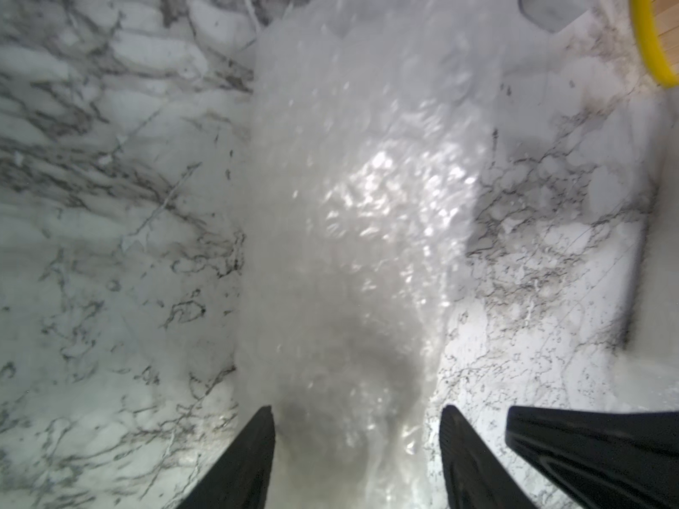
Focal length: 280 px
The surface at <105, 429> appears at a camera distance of 11.3 cm.
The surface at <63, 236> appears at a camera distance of 10.6 cm.
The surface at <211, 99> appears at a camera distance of 12.4 cm.
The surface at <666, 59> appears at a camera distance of 27.3 cm.
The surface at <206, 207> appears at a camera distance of 12.5 cm.
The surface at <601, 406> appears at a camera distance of 27.1 cm.
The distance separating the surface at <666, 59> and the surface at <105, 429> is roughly 50.8 cm.
